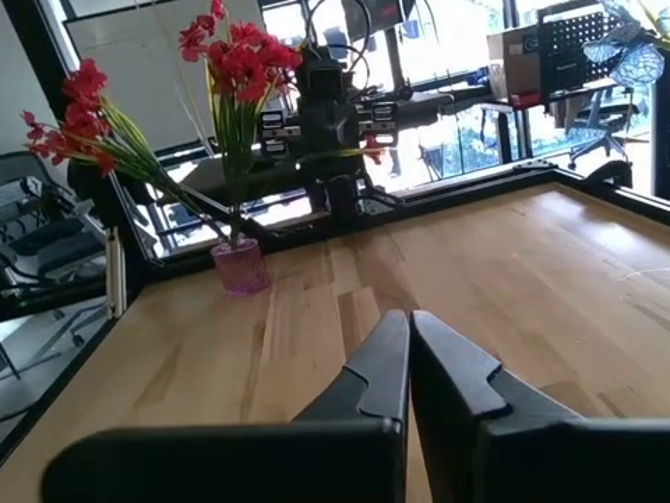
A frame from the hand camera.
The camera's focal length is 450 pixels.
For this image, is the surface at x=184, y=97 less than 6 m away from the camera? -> yes
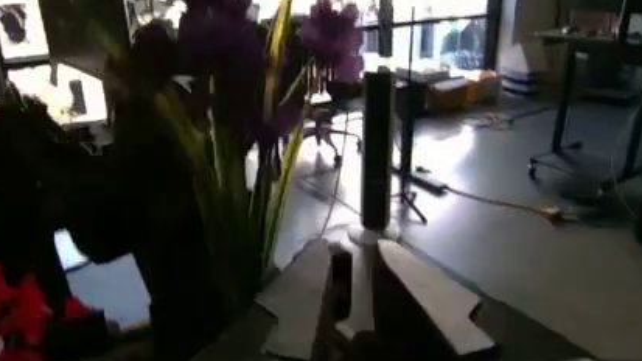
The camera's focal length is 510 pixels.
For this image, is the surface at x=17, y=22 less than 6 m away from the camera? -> yes
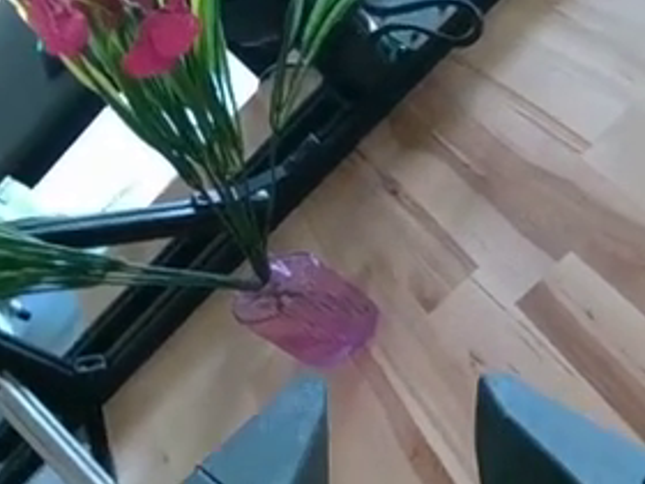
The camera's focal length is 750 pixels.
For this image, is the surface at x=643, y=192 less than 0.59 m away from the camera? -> yes
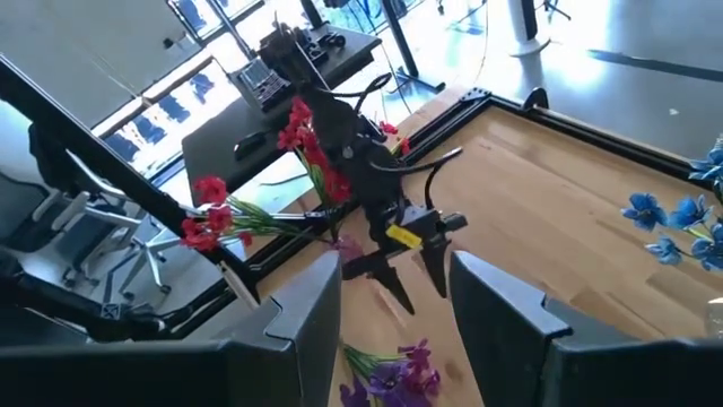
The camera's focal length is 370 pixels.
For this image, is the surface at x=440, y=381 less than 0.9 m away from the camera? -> yes
